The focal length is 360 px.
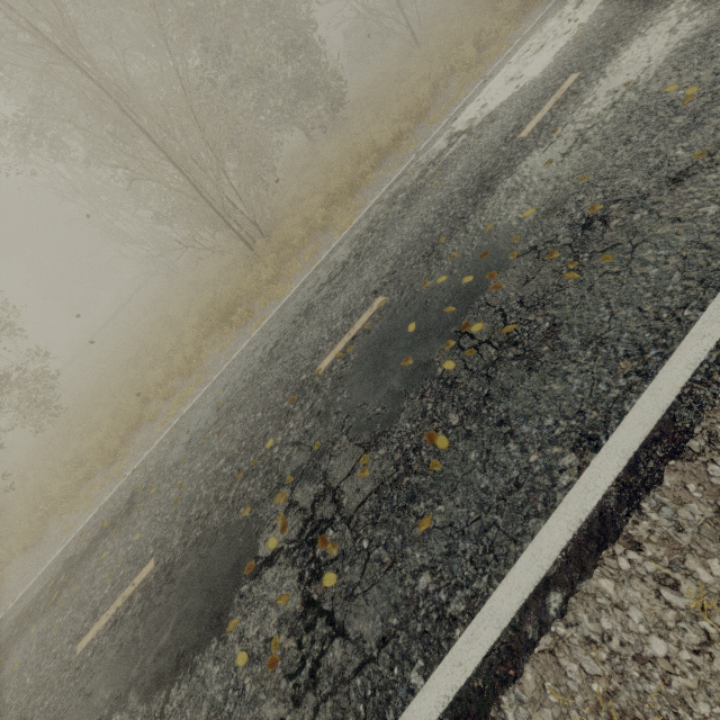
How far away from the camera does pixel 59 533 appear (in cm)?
895

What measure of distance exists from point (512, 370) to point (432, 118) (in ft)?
31.3

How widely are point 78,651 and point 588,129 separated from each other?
9805mm

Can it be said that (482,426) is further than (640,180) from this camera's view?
No

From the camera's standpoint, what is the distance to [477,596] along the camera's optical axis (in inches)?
98.5

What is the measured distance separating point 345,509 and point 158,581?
309 centimetres

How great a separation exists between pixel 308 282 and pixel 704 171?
253 inches

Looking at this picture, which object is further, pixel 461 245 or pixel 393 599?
pixel 461 245

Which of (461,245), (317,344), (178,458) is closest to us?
(461,245)

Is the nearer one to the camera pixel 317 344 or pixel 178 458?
pixel 317 344

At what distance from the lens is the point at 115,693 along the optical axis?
3.97 meters

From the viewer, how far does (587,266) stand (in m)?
3.54

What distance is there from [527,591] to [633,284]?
2.66 m

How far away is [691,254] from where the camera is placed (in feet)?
9.85

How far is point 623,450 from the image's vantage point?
2.50m

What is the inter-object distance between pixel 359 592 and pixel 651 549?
83.0 inches

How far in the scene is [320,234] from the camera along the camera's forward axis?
34.2 ft

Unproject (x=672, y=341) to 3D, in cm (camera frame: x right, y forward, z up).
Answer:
(235, 271, 14)

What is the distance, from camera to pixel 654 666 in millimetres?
1944

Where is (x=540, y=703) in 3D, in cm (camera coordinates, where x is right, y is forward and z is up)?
(106, 211, -202)

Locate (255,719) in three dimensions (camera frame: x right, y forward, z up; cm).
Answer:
(-84, 290, -289)

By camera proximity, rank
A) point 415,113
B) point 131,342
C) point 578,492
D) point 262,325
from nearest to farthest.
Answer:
point 578,492
point 262,325
point 415,113
point 131,342

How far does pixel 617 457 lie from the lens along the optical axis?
2496mm
